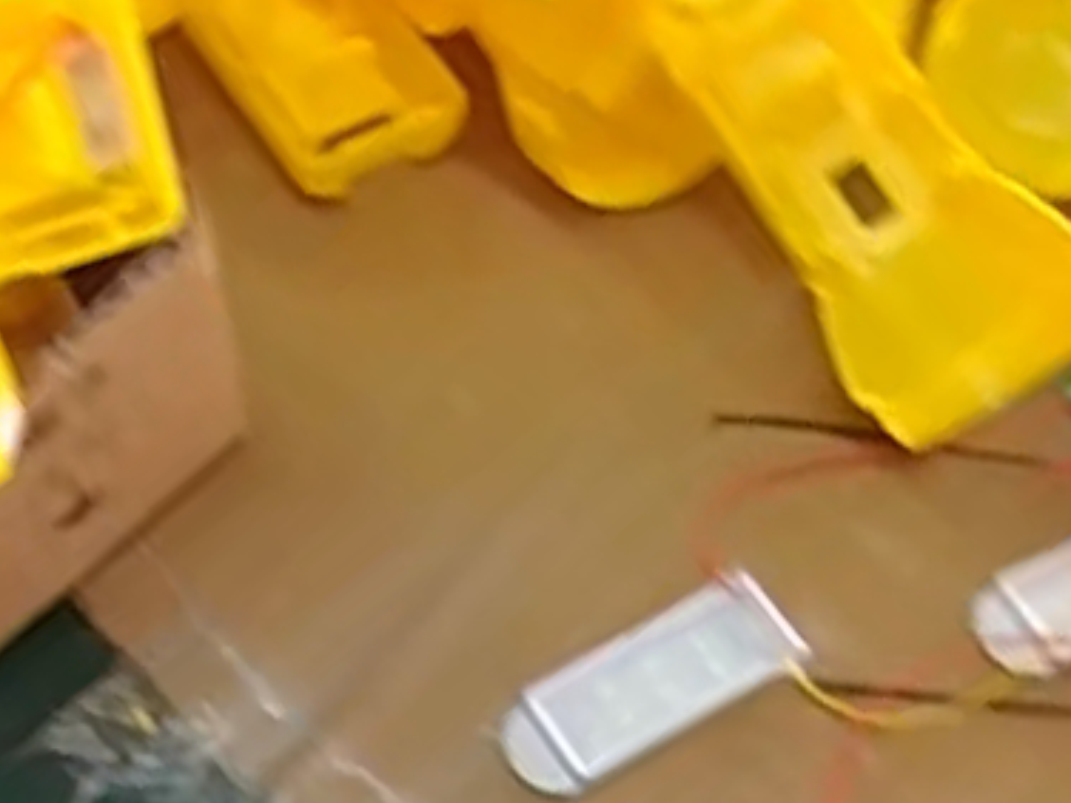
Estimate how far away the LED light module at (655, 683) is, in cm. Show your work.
Edges: (509, 766), (781, 610)
Actual span ≈ 5.8 cm
Apparent span = sqrt((781 - 509)^2 + (766 - 610)^2) = 314 px
Focal length ≈ 1740 px
Depth = focal length * actual span / apparent span = 1740 * 5.8 / 314 = 32.1 cm
